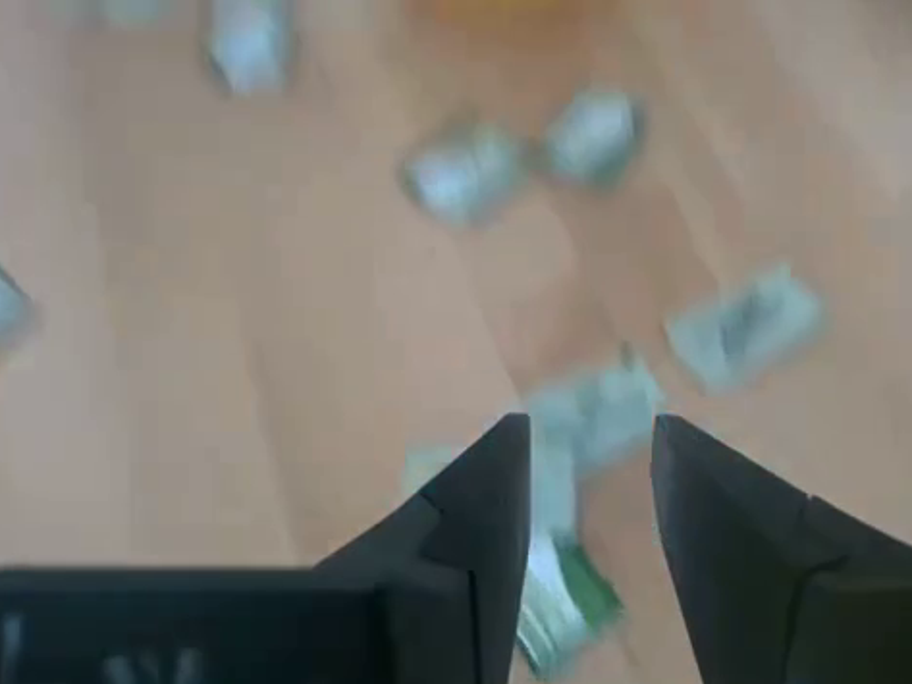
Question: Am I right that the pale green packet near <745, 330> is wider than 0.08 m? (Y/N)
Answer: N

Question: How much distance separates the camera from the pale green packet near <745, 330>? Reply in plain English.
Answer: Seen from the camera, the pale green packet near <745, 330> lies at a depth of 25.0 cm.

